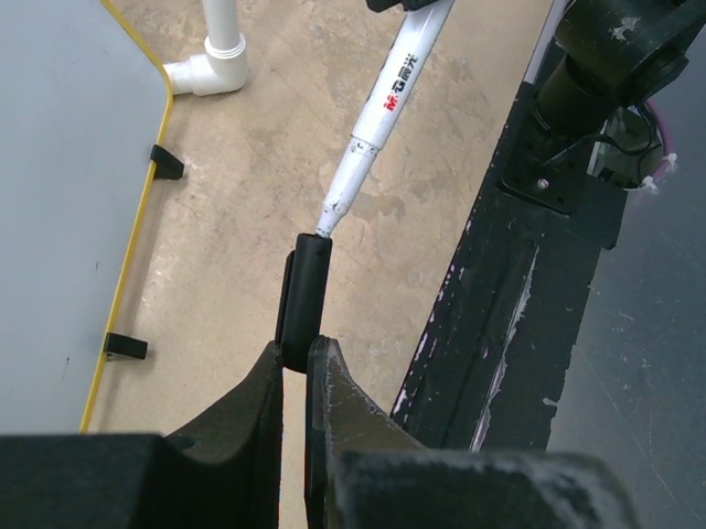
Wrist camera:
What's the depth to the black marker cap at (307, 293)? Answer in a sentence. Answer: Seen from the camera, the black marker cap at (307, 293) lies at a depth of 14 cm.
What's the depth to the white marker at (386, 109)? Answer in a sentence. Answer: Seen from the camera, the white marker at (386, 109) lies at a depth of 13 cm.
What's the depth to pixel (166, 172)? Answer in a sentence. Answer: Seen from the camera, pixel (166, 172) lies at a depth of 37 cm.
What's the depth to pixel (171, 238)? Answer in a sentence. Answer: Seen from the camera, pixel (171, 238) lies at a depth of 37 cm.
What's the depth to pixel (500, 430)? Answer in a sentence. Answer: Seen from the camera, pixel (500, 430) lies at a depth of 35 cm.
